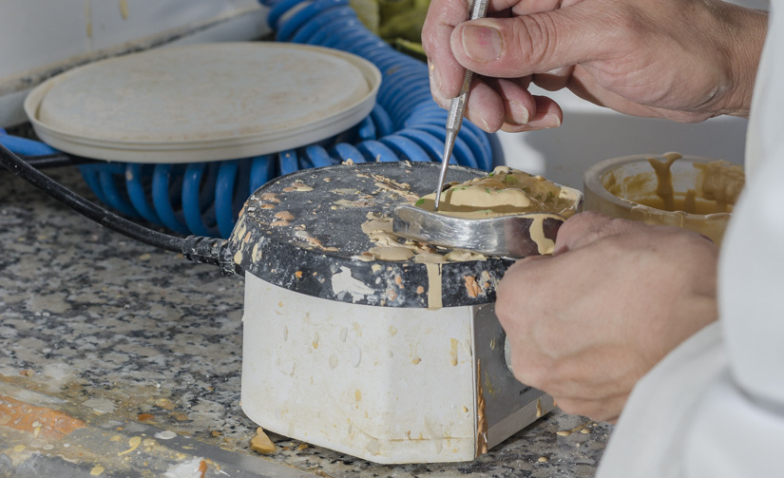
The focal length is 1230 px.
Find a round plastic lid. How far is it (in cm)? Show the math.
Location: (204, 102)
Opposite edges: (28, 116), (378, 85)
Size in pixels = √((378 - 28)² + (116 - 85)²) = 351 px
Physical size ≈ 20.0 cm
Depth = focal length × physical size / size in pixels = 1230 × 20.0 / 351 = 70.1 cm
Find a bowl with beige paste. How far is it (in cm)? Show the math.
Location: (667, 191)
Opposite edges: (583, 183), (737, 195)
Size in pixels = √((737 - 583)² + (195 - 183)²) = 154 px
Physical size ≈ 7.8 cm
Depth = focal length × physical size / size in pixels = 1230 × 7.8 / 154 = 62.3 cm
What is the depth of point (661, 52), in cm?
52.5
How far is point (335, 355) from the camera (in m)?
0.48
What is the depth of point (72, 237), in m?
0.71
